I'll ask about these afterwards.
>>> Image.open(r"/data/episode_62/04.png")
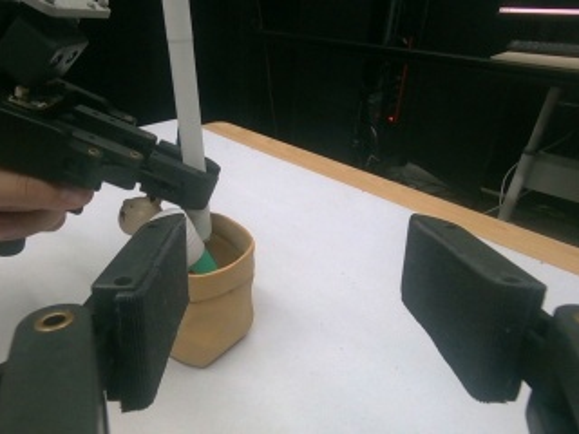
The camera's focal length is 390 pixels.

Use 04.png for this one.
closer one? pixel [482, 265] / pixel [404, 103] Going with pixel [482, 265].
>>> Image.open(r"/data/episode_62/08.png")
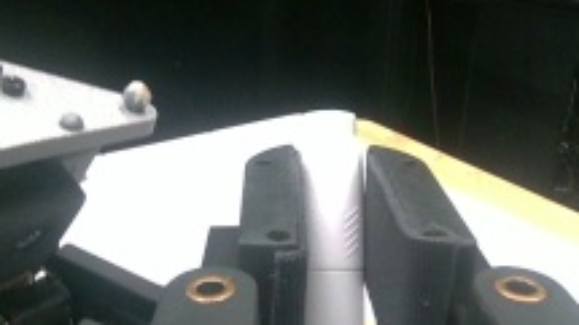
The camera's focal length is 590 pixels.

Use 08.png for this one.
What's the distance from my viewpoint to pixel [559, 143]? Roughly 161.6 centimeters.
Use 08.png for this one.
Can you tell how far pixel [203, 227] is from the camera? Its depth is about 47.3 centimeters.
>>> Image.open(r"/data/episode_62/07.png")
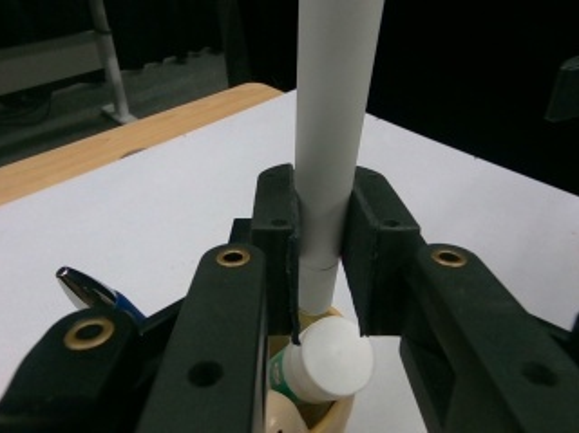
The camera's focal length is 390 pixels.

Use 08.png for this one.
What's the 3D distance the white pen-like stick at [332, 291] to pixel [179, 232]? Best guess: 38.1 centimeters.
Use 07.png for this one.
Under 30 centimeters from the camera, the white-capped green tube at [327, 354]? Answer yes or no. yes
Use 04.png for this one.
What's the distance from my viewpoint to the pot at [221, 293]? 22.8 centimeters or so.
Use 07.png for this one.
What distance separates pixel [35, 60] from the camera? Around 145.7 centimeters.
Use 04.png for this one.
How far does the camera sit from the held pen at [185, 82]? About 19.9 centimeters.
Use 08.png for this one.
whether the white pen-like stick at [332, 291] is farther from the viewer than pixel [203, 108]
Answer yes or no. no
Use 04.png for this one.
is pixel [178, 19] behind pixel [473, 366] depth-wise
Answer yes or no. yes
